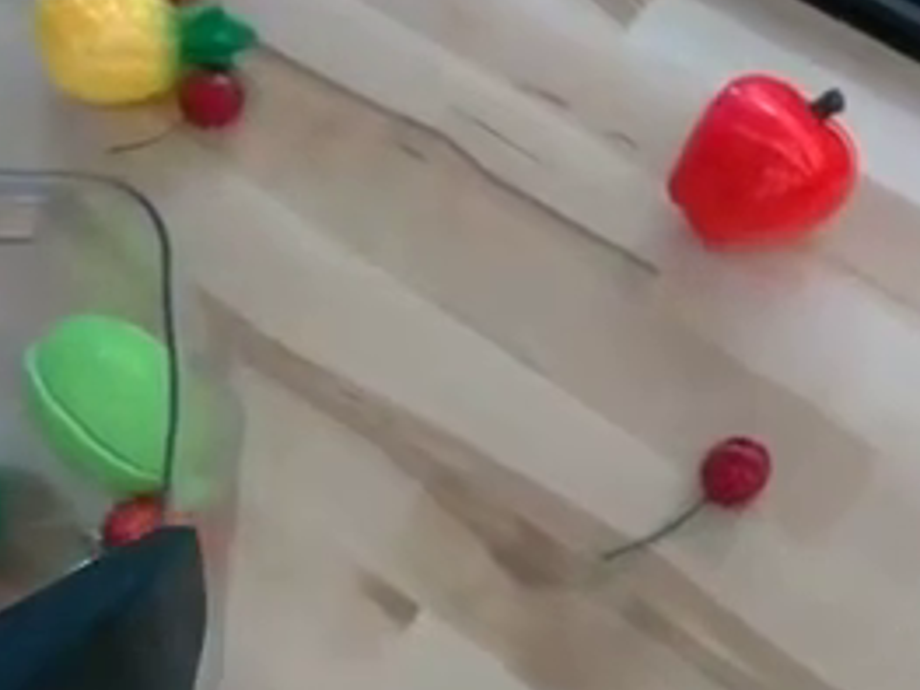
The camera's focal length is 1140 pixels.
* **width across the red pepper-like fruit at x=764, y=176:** 5.8 cm.
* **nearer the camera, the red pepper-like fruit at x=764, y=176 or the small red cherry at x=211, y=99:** The red pepper-like fruit.
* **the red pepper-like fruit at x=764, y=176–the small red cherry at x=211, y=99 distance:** 20.9 cm.
